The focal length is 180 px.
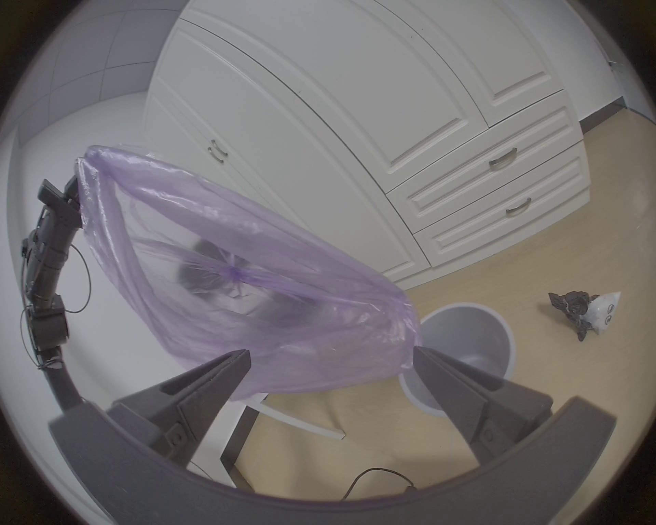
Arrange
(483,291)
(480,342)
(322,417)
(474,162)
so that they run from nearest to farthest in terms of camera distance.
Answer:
(480,342) < (474,162) < (483,291) < (322,417)

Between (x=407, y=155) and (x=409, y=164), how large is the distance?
0.098ft

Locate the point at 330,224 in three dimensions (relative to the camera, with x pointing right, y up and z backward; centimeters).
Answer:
(1.3, 15.3, -70.2)

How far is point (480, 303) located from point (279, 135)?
0.908 m

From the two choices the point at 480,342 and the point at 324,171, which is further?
the point at 324,171

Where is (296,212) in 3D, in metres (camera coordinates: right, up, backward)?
(-0.132, 0.211, -0.714)

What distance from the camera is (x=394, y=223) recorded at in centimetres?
61.6

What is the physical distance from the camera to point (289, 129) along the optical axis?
50.6 cm

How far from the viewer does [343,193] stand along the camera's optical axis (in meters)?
0.605

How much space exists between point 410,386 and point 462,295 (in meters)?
0.454

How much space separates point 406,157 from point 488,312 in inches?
18.47

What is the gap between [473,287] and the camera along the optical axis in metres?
0.542

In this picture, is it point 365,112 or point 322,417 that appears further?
point 322,417

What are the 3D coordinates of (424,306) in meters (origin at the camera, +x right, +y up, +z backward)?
(0.396, -0.179, -0.663)

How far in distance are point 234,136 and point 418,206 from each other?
0.748 metres

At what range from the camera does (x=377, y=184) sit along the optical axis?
0.550 m

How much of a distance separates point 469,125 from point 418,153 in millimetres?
180

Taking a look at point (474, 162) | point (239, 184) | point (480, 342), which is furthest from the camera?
point (239, 184)

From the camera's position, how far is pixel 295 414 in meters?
0.659

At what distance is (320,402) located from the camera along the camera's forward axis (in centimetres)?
63.7

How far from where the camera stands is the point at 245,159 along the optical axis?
61.9cm

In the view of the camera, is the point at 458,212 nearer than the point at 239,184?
Yes

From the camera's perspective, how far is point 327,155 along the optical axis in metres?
0.534
